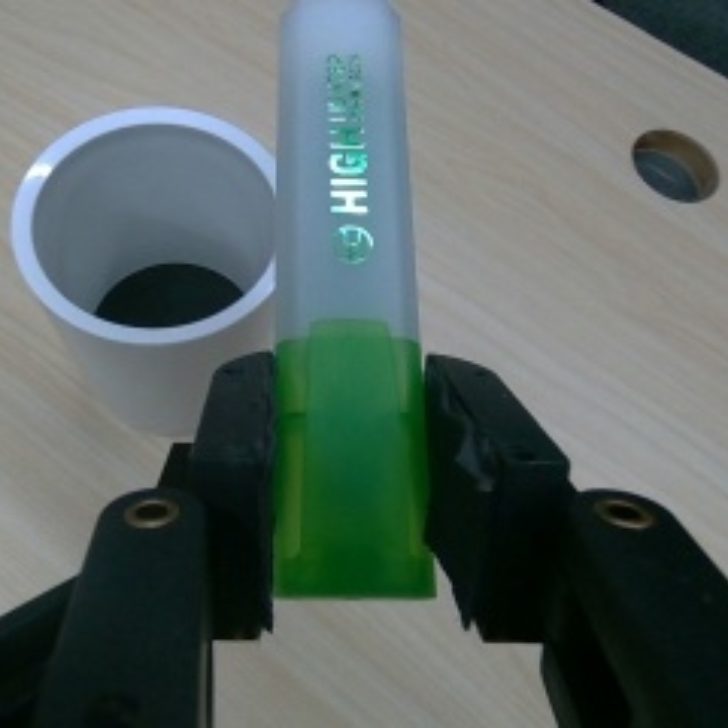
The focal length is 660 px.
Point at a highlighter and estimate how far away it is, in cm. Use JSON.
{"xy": [350, 477], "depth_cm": 9.2}
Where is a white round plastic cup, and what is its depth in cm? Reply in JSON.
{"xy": [150, 189], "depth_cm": 24.7}
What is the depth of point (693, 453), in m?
0.293
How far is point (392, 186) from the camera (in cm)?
11.8
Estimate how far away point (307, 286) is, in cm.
10.6
